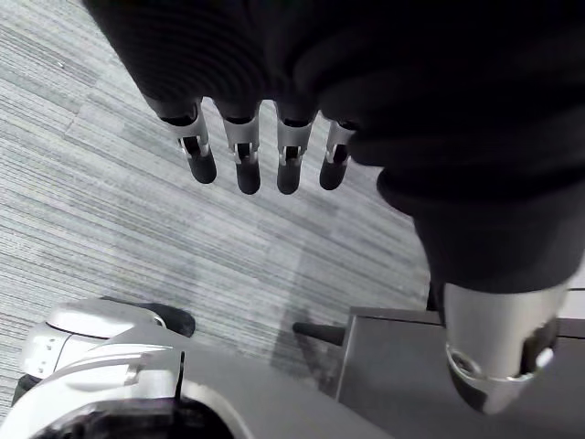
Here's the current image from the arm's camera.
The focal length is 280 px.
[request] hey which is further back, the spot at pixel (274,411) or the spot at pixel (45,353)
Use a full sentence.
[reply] Checking the spot at pixel (274,411) against the spot at pixel (45,353), the farther from the camera turns out to be the spot at pixel (45,353).
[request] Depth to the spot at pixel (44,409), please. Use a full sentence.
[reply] From the lens, the spot at pixel (44,409) is about 9.2 cm away.
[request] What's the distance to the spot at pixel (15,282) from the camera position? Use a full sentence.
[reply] In this image, the depth of the spot at pixel (15,282) is roughly 47.2 cm.
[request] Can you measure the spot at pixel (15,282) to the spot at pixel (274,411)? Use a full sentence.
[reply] In the real scene, the spot at pixel (15,282) and the spot at pixel (274,411) are separated by 61.0 cm, point to point.
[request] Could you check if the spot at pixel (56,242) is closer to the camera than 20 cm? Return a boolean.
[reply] False
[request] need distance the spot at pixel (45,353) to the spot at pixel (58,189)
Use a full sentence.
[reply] The estimated distance from the spot at pixel (58,189) to the spot at pixel (45,353) is 41.5 cm.
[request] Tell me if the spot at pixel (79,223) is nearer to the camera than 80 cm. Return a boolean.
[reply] True
